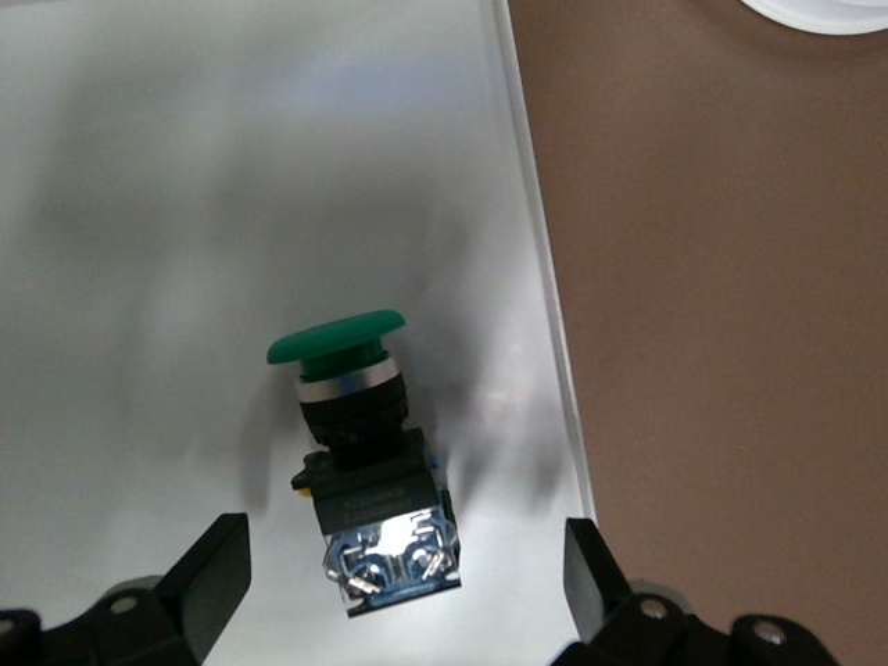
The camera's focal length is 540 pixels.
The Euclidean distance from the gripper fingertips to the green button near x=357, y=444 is 4 cm.
